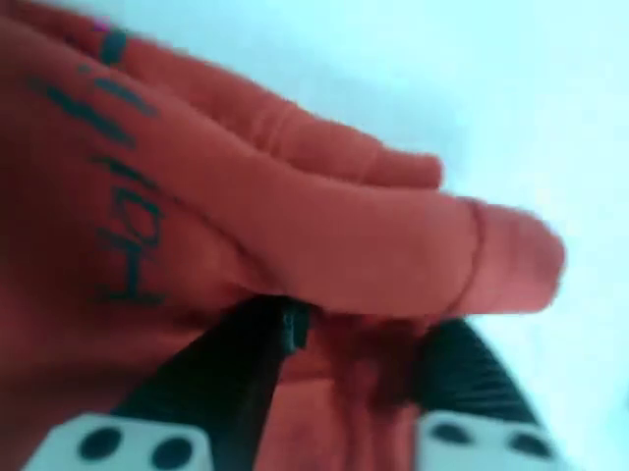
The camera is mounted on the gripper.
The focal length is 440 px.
camera distance difference the surface at x=203, y=358 vs the surface at x=171, y=445 (mm) = 24
distance from camera to the surface at x=193, y=365 (mm) = 96
the surface at x=152, y=436 z distance from camera (mm) = 75
sensor-to-surface at x=143, y=416 distance (mm) = 81
